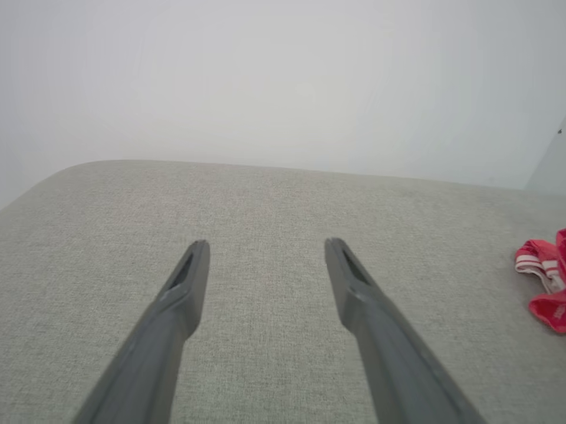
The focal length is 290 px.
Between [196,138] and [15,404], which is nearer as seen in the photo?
[15,404]

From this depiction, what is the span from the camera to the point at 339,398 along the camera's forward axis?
19.9cm

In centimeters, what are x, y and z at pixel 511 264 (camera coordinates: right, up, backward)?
(24.2, -5.5, -31.8)

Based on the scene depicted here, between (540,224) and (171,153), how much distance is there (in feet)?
2.188

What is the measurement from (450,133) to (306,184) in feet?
1.453

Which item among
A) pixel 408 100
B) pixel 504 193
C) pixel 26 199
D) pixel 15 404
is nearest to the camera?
pixel 15 404

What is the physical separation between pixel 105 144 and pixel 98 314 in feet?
1.707

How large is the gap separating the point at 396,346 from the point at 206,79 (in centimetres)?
61.1

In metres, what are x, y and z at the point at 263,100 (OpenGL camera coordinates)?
(-0.041, 0.234, -0.600)

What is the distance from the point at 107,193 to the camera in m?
0.386

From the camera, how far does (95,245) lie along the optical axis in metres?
0.292

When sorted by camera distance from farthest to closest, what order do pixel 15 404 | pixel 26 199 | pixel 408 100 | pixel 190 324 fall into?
pixel 408 100 > pixel 26 199 > pixel 15 404 > pixel 190 324

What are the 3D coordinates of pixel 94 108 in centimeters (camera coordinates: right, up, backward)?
(-39.6, 22.0, -58.0)

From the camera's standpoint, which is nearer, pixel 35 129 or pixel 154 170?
pixel 154 170

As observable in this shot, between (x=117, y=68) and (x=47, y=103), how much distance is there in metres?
0.177

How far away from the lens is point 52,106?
1.871 ft

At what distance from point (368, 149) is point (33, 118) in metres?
0.738

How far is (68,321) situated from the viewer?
8.66 inches

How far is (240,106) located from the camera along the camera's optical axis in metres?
0.603

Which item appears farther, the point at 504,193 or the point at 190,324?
the point at 504,193

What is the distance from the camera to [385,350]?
0.067 m

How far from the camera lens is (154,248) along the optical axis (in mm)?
291

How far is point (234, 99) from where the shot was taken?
23.38 inches
